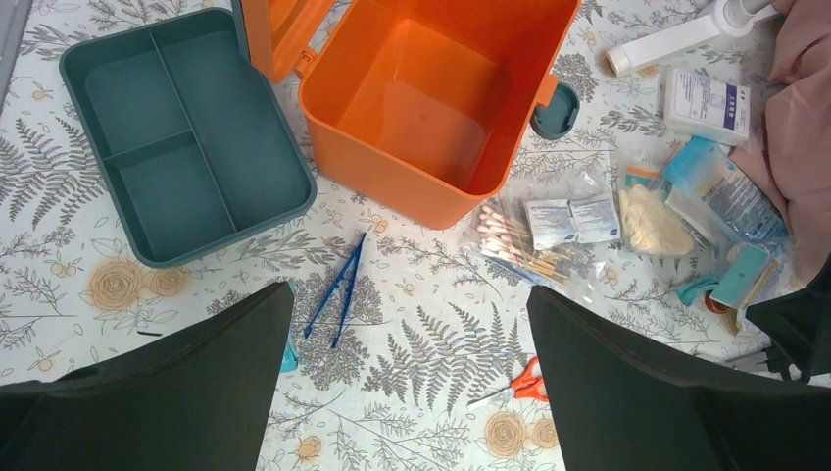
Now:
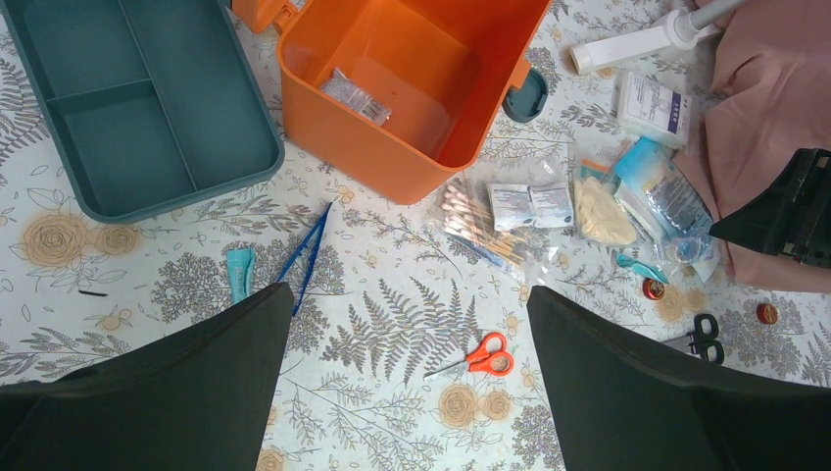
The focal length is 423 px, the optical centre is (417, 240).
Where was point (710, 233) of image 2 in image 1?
[781, 235]
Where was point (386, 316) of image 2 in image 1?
[426, 344]
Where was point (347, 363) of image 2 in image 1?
[389, 393]
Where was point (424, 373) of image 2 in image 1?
[468, 401]
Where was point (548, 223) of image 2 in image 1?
[592, 237]
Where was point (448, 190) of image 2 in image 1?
[483, 211]
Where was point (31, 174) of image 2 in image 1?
[94, 226]
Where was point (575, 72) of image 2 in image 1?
[613, 75]
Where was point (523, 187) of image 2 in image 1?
[563, 202]
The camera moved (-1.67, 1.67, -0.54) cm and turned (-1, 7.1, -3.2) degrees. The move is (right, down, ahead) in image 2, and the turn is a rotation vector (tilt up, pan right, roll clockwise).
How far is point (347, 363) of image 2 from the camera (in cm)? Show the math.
Same point in image 1: (389, 393)
Lens distortion: small
Corrected for the turn = (389, 393) rotated by (1, -7.1, 3.2) degrees = (328, 384)
Parallax in y = 384 - 363 = 21 px
Pixels from centre = 384 - 240 = 144 px
Depth = (focal length × move down - pixels from centre × move ahead) / parallax = (423 × 1.67 - 144 × (-0.54)) / 21 = (706.41 - (-77.76)) / 21 = 784.17 / 21 = 37.3 cm
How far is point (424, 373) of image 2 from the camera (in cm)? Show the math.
Same point in image 1: (468, 401)
Lens distortion: small
Corrected for the turn = (468, 401) rotated by (1, -7.1, 3.2) degrees = (406, 393)
Parallax in y = 393 - 373 = 20 px
Pixels from centre = 393 - 240 = 153 px
Depth = (focal length × move down - pixels from centre × move ahead) / parallax = (423 × 1.67 - 153 × (-0.54)) / 20 = (706.41 - (-82.62)) / 20 = 789.03 / 20 = 39.5 cm
